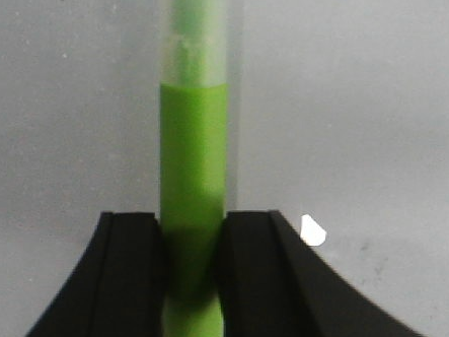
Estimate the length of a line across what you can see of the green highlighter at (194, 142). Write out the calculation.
True size ≈ 1.4 cm
Edge pixels: (160, 142), (226, 142)
Size in the image = 226 - 160 = 66 px
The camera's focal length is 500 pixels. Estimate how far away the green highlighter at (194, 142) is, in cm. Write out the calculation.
Depth = focal length * true size / size in the image = 500 * 1.4 / 66 = 10.6 cm
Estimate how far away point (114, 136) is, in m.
0.123
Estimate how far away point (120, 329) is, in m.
0.079
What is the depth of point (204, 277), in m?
0.111
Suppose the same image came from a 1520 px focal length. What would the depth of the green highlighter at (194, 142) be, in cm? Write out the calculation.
Depth = focal length * true size / size in the image = 1520 * 1.4 / 66 = 32.2 cm
